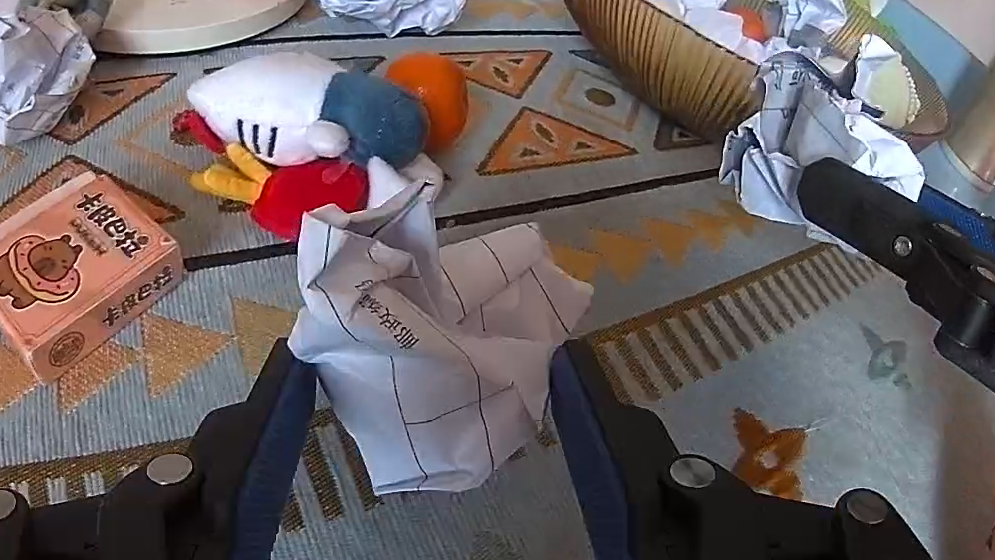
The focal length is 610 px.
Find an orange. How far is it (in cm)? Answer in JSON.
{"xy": [430, 95], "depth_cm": 22.4}
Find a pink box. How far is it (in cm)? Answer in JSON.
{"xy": [77, 274], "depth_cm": 14.6}
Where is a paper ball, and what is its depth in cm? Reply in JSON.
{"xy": [435, 329], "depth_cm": 10.4}
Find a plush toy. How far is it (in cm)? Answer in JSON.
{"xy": [296, 130], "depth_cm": 19.4}
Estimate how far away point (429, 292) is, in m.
0.11
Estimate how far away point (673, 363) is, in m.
0.19
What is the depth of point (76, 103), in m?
0.23
